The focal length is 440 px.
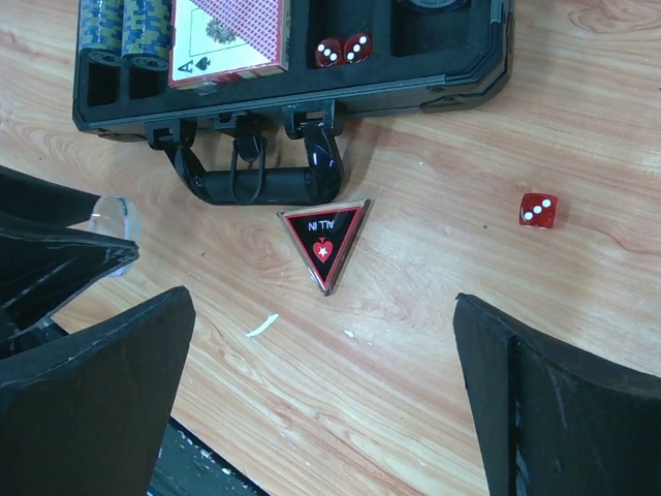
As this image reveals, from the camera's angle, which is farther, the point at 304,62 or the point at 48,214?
the point at 48,214

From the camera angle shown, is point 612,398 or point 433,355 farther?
point 433,355

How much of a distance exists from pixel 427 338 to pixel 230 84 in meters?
0.201

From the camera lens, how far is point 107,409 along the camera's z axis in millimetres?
97

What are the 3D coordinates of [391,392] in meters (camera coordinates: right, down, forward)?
(0.039, 0.091, 0.281)

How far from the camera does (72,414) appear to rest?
0.278 ft

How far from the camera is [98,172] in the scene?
1.401 feet

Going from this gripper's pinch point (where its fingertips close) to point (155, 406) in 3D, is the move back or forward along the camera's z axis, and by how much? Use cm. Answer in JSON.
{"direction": "back", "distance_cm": 2.9}

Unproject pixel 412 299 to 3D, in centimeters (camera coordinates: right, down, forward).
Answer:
(5.1, 3.2, 27.7)

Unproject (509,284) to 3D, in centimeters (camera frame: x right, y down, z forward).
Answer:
(10.2, 2.1, 24.9)

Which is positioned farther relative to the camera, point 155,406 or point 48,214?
point 48,214

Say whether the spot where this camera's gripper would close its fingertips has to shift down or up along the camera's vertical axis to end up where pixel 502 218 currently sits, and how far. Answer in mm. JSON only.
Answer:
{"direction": "up", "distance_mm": 34}

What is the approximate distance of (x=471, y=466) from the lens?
10.10 inches

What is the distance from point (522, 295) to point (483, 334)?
0.147m

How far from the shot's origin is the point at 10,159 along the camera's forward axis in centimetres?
50.1

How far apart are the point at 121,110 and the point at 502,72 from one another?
0.269 metres

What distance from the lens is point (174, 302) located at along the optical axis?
0.133 meters

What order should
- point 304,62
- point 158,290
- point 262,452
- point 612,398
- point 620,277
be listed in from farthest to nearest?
point 158,290 > point 262,452 > point 304,62 > point 620,277 > point 612,398

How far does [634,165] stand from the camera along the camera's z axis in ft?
0.729

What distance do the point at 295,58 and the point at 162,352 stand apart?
0.196m

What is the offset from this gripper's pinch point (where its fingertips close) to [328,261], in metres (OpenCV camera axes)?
(0.002, -0.008, 0.148)

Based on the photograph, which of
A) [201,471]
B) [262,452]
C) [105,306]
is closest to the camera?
[262,452]

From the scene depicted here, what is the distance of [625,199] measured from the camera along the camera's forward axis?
0.734ft

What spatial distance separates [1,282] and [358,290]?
0.200 metres

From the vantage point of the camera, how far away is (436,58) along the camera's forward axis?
221 millimetres

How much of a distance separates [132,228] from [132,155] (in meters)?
0.137

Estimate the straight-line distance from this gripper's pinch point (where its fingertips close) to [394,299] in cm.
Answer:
14.0
